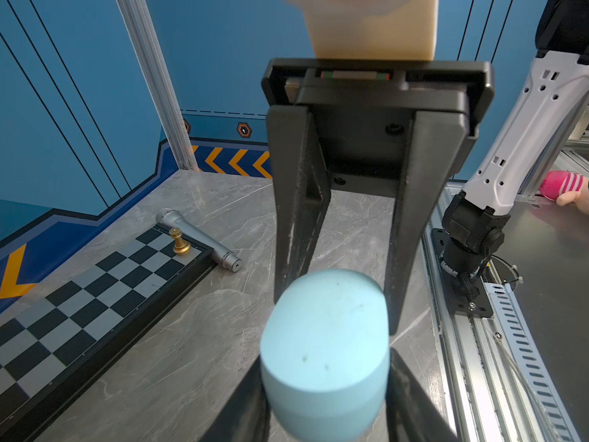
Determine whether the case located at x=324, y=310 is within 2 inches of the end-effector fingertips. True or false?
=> true
